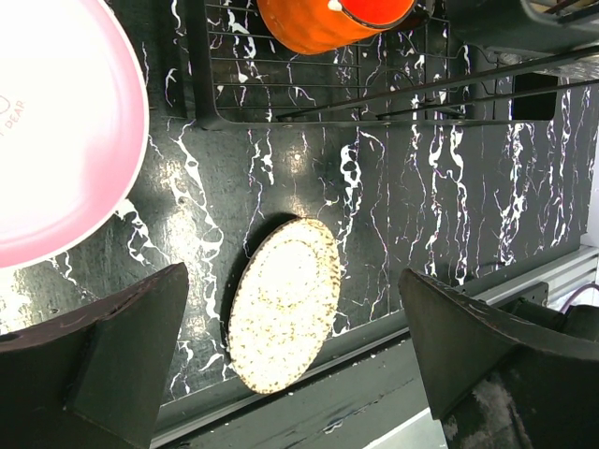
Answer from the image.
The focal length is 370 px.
**If each half of the frame held a separate inventory, which half's inventory, left or right, would contain the pink plate at (73, 98)?**
left

**If the camera were level and pointing due north, would the pink plate at (73, 98) be toward the west or east?**
west

